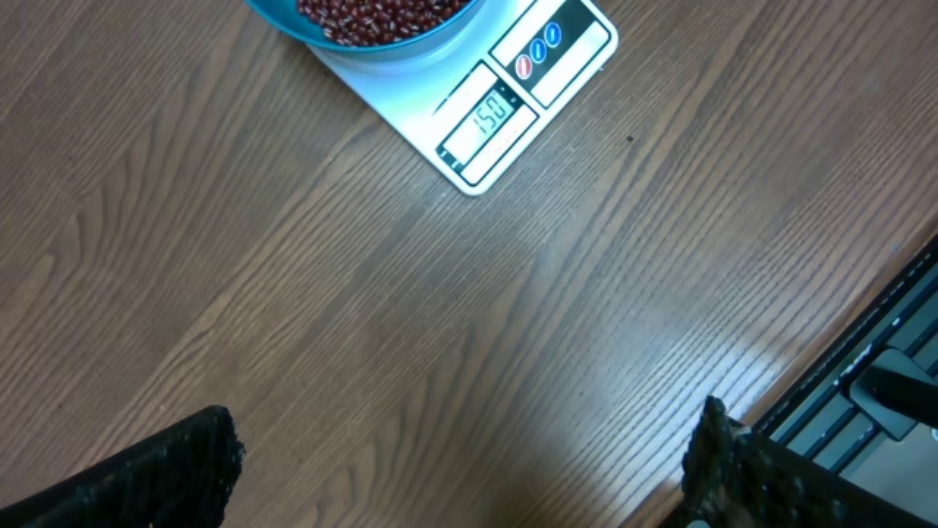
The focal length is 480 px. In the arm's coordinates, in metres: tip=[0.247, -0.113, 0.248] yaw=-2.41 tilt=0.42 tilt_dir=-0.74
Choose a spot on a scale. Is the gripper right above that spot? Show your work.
Scale: at (474, 96)
Where the gripper would land: (485, 298)
Offset right in the picture ≈ -0.010 m
Offset up in the picture ≈ 0.142 m
Picture right, in the arm's axes = (cos(yaw), sin(yaw)) = (cos(-2.41), sin(-2.41)) = (-0.744, -0.668)
Picture up, in the arm's axes = (-sin(yaw), cos(yaw)) = (0.668, -0.744)
Move = offset right × picture right + offset up × picture up = -0.010 × (-0.744, -0.668) + 0.142 × (0.668, -0.744) = (0.102, -0.099) m
New position = tip + move = (0.247, -0.113) + (0.102, -0.099) = (0.349, -0.212) m
Distance to move = √(0.102² + (-0.099)²) = 0.142 m
Lined up (within 0.02 m)? 0.142 ≥ 0.02, so no
